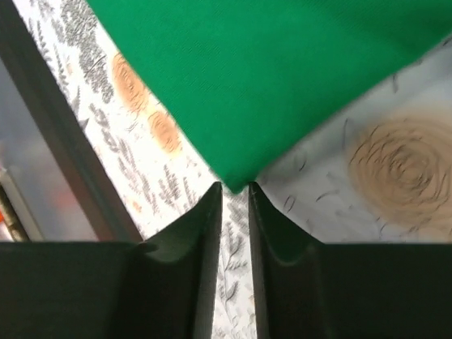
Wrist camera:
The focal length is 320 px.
Tell me whether the jaws would still fall short of the green cloth @ [254, 42] once pushed 36 mm along their axis. -> no
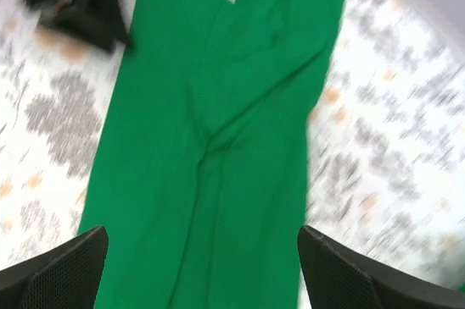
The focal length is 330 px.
Tell me whether the jaws would still fall short of the green cloth @ [198, 190] once pushed 200 mm along their axis. -> no
